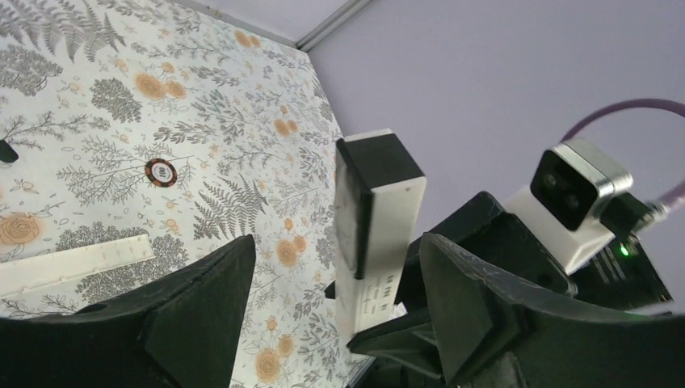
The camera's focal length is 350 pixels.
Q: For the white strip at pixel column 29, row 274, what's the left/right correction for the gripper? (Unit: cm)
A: Should be 27.2 cm left.
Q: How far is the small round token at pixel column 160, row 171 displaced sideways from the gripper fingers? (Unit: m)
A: Best guess: 0.231 m left.
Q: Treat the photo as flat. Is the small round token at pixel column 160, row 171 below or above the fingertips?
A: The small round token at pixel column 160, row 171 appears above the fingertips in the photo.
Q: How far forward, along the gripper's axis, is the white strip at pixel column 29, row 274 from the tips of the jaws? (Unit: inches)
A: 2.3 in from the fingertips.
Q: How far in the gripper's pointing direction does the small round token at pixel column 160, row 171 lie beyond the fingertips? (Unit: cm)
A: Still 22.4 cm.
